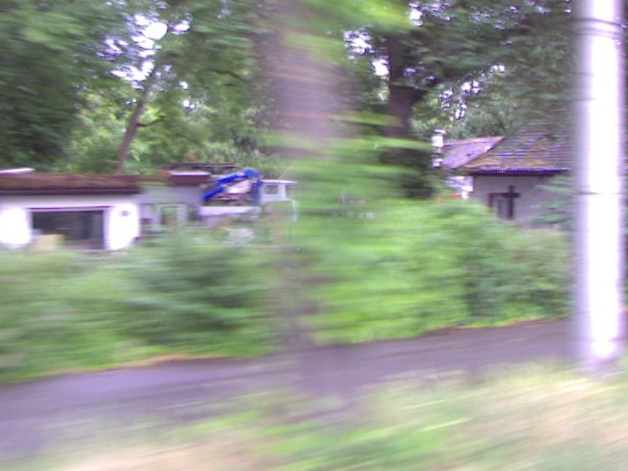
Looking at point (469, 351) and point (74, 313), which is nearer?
point (74, 313)

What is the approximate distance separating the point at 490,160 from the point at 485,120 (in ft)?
113

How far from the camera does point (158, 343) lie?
26.6 feet

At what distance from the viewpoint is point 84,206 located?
62.3 feet

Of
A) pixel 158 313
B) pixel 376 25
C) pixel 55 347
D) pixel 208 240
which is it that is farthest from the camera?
pixel 208 240

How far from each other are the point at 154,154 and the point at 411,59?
17.0 meters

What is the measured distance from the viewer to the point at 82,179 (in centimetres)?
1952

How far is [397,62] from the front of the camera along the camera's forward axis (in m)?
21.9

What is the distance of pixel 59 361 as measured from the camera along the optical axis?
275 inches

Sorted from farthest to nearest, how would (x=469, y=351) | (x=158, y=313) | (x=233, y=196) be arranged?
(x=233, y=196) → (x=469, y=351) → (x=158, y=313)

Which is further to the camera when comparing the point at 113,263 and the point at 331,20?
the point at 113,263

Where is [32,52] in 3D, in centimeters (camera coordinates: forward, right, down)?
(1579, -525, -328)

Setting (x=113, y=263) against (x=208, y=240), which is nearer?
(x=113, y=263)

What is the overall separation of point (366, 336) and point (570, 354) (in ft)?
8.66

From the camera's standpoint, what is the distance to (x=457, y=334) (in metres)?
9.93

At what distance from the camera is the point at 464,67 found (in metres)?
21.4

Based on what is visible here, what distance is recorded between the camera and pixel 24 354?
6985 millimetres

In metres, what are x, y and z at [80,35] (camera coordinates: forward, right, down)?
(17.15, -4.74, -3.90)

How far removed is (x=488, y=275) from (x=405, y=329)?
1.66 m

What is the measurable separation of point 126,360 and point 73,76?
11.3 metres

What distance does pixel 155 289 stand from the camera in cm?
847

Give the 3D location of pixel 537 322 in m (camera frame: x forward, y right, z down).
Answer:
(10.93, 2.86, 1.06)

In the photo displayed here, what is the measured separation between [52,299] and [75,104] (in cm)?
1110
